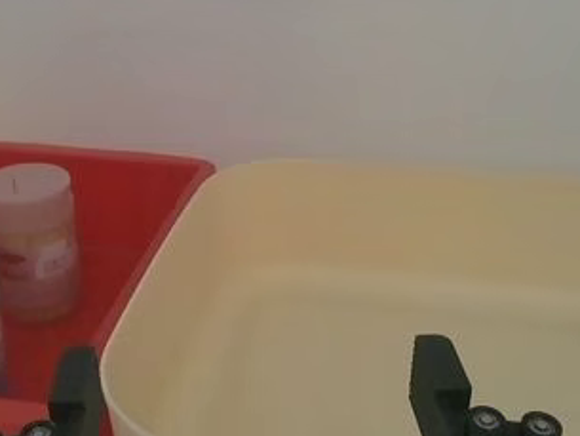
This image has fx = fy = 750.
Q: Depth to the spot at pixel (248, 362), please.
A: Around 0.398 m.
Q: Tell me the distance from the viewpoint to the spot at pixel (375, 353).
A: Around 0.413 m.
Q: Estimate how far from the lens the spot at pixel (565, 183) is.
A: Around 0.442 m.
